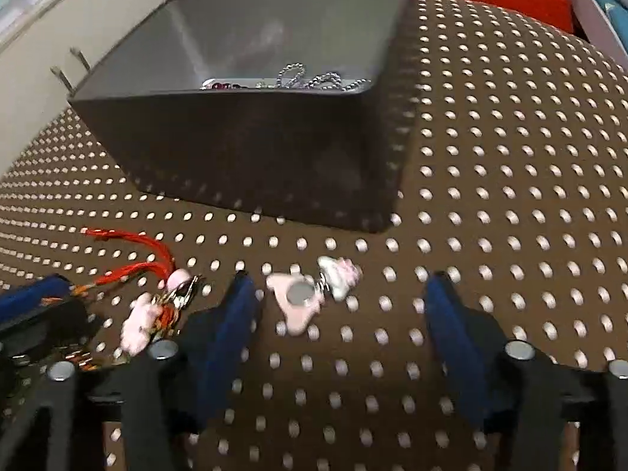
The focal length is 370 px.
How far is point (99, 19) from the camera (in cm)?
67.8
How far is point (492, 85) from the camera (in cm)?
18.5
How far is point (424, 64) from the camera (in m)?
0.20
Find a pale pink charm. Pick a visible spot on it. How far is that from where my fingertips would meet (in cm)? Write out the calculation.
Where the fingertips would meet: pixel (342, 288), depth ≈ 12.9 cm
Pale pink charm: pixel (299, 297), depth ≈ 12.3 cm
Ahead = object depth - fingertip depth = 12.3 - 12.9 = -0.6 cm
Right of the fingertips ≈ -1.5 cm
Down from the fingertips ≈ 0.2 cm
Straight-line distance = √(ahead² + right² + down²) = √((-0.6)² + (-1.5)² + 0.2²) = 1.6 cm
